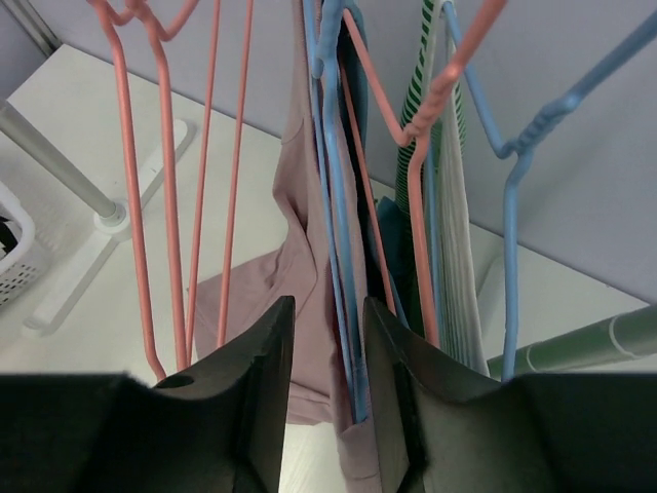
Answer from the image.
### Is the point at (x=116, y=346) more than 70 centimeters from where the picture was taken?
No

### Let me know the depth of the point at (x=581, y=336). (in cm) Roughly is fine. Just the number.
22

### How much farther than the point at (x=633, y=354) is the point at (x=501, y=92) from the camera (cm)? Roughly is fine. Just the number.
19

### Between the point at (x=64, y=351) and the point at (x=272, y=165), which is nearer the lens?
point at (x=64, y=351)

### For the log: distance between the point at (x=64, y=351) and the point at (x=116, y=346) (cm)? Roughly is fine. Just the number.
7

### Please report the distance between the lens and the point at (x=297, y=212). (in cm) Roughly is fine. Just the number.
48

### what is distance between the point at (x=272, y=165) and the point at (x=633, y=354)
(in cm) Roughly is fine. Just the number.
53

